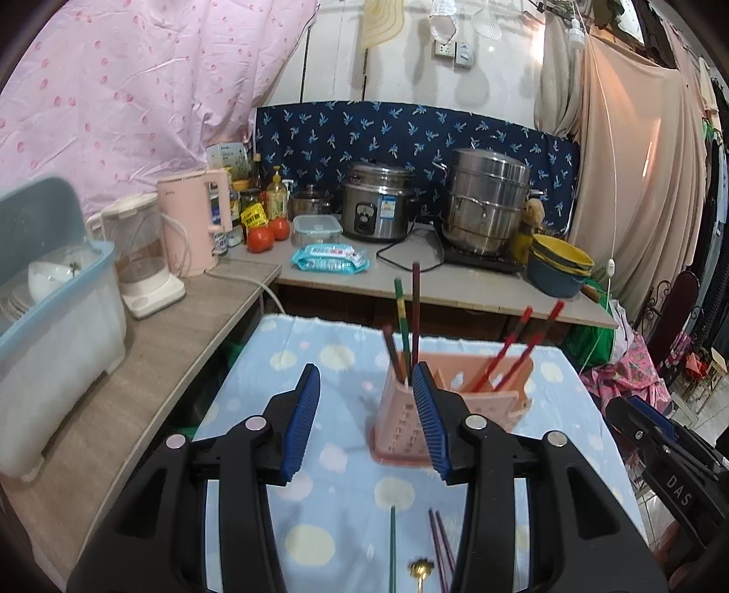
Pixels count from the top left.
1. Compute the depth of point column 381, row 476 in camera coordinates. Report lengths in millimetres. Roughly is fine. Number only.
292
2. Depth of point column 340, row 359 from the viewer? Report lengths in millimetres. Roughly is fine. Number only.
469
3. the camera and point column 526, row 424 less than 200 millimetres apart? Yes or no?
No
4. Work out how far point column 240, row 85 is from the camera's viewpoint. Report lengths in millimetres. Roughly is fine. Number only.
756
